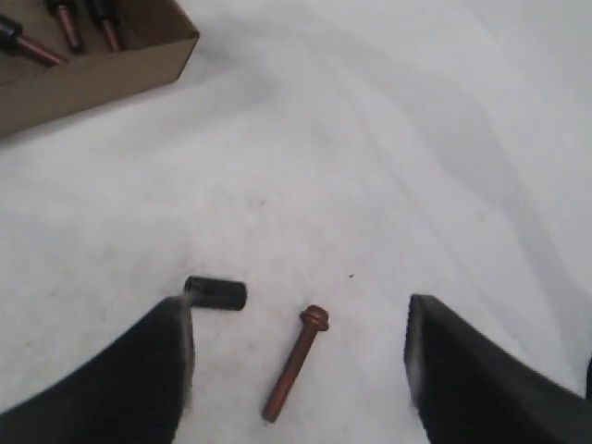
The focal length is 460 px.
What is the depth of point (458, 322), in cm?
10.0
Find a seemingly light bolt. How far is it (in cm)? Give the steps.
Position in the image: (294, 365)
Edges: (275, 421), (319, 307)
Span in pixels = √((319 − 275)² + (421 − 307)²) = 122 px
Actual span ≈ 6.7 cm
Depth = focal length × actual span ÷ span in pixels = 460 × 6.7 ÷ 122 = 25.3 cm
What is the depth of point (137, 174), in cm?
26.6
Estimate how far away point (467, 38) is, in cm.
51.5
